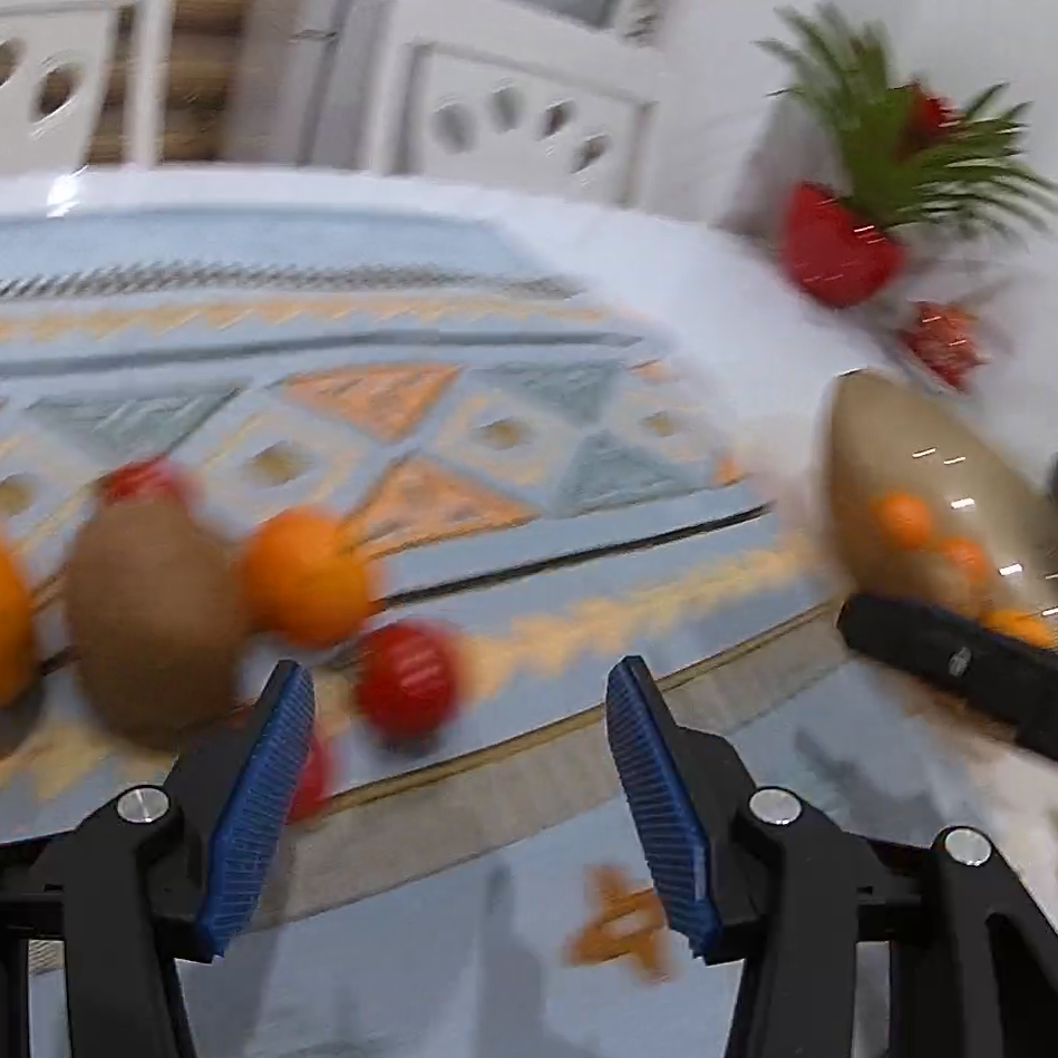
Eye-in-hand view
### After a horizontal flip (left swapped with right), which half of the image would the plant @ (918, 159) be in, right or left?
Left.

### Is it true or false that the red tomato @ (404, 693) lies on the side of the kiwi opposite the right?
False.

### If the camera's near clipping plane were pushed steadily outward, which of the plant or the kiwi would get clipped first?
The kiwi.

### Advising a photographer using on-camera flash on two matching objects: which risks being overexposed, the plant or the red tomato @ (404, 693)?
The red tomato.

### If y increases upward from the bottom of the image, is the y of the plant minus the y of the kiwi negative or positive?
Positive.

### Suppose the picture is mirrored left-to-right. Is the kiwi then to the right or left of the plant?
Right.

